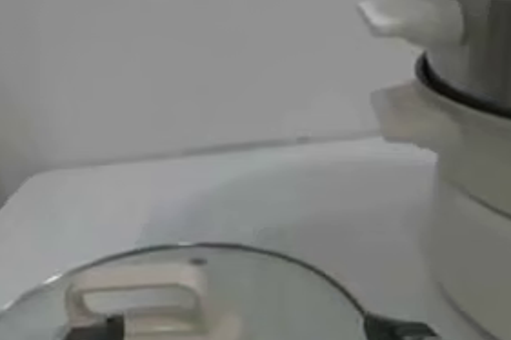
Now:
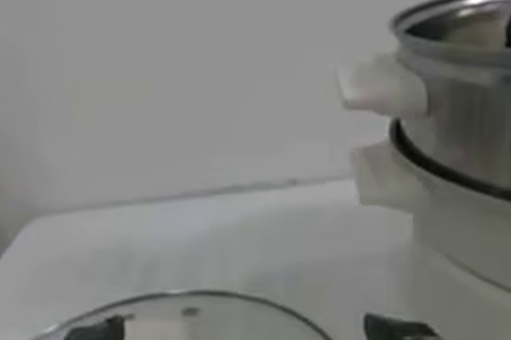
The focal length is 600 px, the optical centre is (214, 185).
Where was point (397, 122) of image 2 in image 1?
[424, 60]
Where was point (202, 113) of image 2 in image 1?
[210, 65]
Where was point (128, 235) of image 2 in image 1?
[131, 189]
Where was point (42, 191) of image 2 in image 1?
[43, 146]
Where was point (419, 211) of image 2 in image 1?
[446, 150]
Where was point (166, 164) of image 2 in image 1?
[172, 119]
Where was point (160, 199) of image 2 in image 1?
[165, 155]
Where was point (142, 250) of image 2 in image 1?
[147, 203]
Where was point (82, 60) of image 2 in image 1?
[86, 7]
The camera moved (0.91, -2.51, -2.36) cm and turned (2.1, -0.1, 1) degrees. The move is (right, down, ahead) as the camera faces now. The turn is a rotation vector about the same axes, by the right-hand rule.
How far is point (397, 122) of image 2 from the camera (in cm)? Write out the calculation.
In image 1: (424, 60)
Lens distortion: small
Corrected for the turn = (424, 60) rotated by (-2.1, 0.1, -1) degrees = (422, 79)
Disparity in y = 79 - 122 = -43 px
Pixels from centre = 79 - 185 = -106 px
Depth = (focal length * move down - pixels from centre * move ahead) / disparity = (600 * (-2.51) - (-106) * (-2.36)) / (-43) = (-1506 - 250.16) / (-43) = -1756.16 / (-43) = 40.8 cm
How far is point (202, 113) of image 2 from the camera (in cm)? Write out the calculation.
In image 1: (210, 65)
Lens distortion: small
Corrected for the turn = (210, 65) rotated by (-2.1, 0.1, -1) degrees = (209, 88)
Disparity in y = 88 - 113 = -25 px
Pixels from centre = 88 - 185 = -97 px
Depth = (focal length * move down - pixels from centre * move ahead) / disparity = (600 * (-2.51) - (-97) * (-2.36)) / (-25) = (-1506 - 228.92) / (-25) = -1734.92 / (-25) = 69.4 cm
